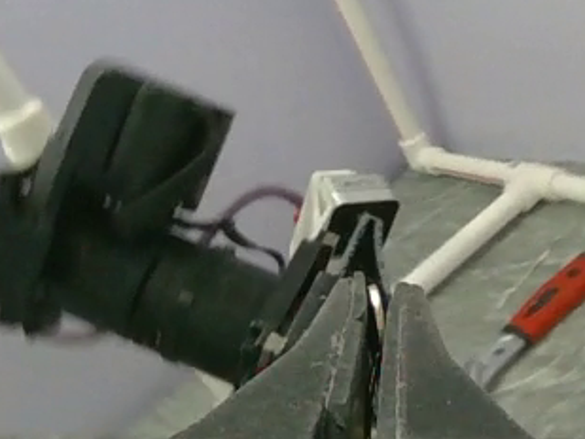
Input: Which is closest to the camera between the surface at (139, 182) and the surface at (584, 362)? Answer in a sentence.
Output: The nearer one is the surface at (139, 182).
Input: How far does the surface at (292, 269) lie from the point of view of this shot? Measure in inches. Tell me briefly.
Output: Estimated at 15 inches.
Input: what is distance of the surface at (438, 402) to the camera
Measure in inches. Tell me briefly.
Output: Roughly 3 inches from the viewpoint.
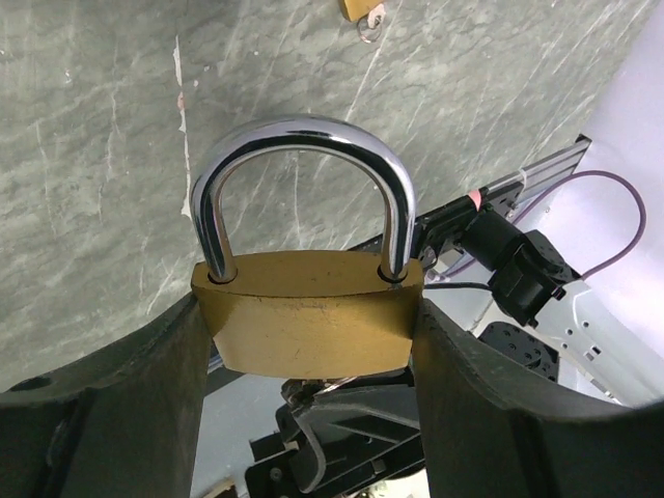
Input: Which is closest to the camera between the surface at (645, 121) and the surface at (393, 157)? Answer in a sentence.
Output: The nearer one is the surface at (393, 157).
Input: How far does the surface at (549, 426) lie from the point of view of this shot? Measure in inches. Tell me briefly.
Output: Estimated at 2 inches.
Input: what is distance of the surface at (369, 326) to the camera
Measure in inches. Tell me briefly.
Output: Roughly 5 inches from the viewpoint.
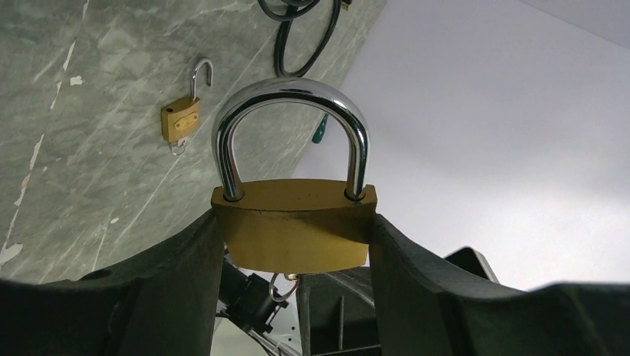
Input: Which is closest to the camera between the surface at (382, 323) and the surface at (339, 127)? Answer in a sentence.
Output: The nearer one is the surface at (382, 323).
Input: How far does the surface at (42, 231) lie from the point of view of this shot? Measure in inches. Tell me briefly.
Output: Estimated at 9 inches.
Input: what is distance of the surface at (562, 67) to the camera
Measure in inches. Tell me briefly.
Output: Roughly 26 inches from the viewpoint.
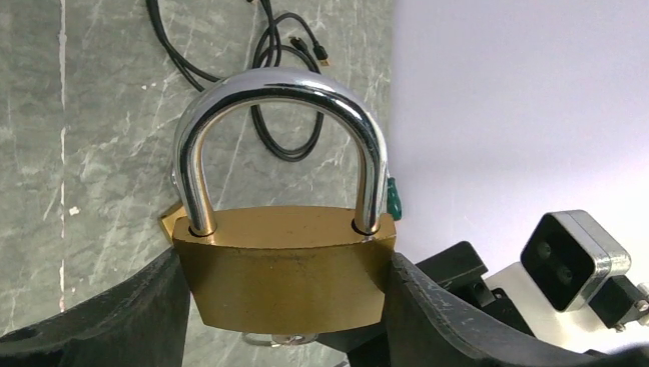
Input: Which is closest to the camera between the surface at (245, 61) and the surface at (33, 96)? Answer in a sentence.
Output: The nearer one is the surface at (33, 96).
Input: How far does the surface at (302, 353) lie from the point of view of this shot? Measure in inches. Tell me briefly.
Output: Estimated at 23 inches.
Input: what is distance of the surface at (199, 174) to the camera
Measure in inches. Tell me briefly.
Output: Roughly 4 inches from the viewpoint.
